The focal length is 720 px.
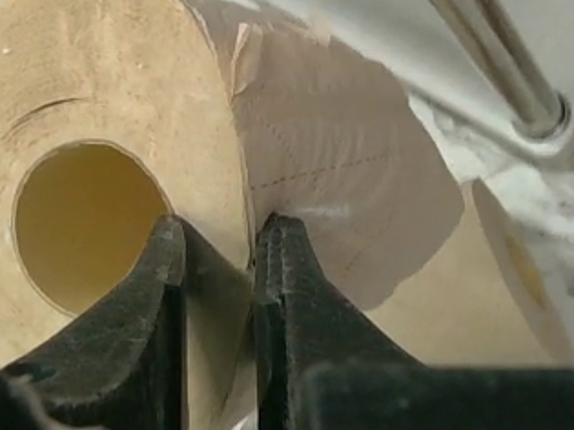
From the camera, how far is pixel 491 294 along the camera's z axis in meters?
0.341

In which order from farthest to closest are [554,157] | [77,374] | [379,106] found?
1. [554,157]
2. [379,106]
3. [77,374]

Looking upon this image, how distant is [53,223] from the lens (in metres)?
0.163

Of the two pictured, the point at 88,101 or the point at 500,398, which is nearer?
the point at 500,398

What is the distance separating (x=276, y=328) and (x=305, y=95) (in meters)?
0.076

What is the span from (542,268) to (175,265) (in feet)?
1.189

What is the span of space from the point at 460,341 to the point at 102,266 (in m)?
0.227

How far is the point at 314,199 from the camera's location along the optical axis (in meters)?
0.155

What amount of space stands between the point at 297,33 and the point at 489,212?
0.781 ft

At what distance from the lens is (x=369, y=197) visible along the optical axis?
18.0 cm

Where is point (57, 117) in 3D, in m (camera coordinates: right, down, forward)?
(-0.049, -0.021, 0.150)

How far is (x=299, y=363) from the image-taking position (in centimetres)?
7.7

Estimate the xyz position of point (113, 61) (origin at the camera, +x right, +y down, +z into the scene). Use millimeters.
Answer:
(-35, -31, 142)

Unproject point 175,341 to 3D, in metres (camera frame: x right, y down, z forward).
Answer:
(-0.013, 0.015, 0.086)

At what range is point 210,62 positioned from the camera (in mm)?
134

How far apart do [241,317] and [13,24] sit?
3.14 inches

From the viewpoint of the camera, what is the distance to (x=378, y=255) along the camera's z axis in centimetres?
18.8

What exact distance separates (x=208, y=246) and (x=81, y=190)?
0.126 ft

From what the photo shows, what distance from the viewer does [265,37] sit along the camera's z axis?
148mm

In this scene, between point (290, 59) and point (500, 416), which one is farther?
point (290, 59)

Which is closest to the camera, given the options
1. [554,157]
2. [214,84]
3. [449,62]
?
[214,84]

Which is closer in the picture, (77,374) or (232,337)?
(77,374)

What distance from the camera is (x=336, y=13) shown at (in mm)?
477
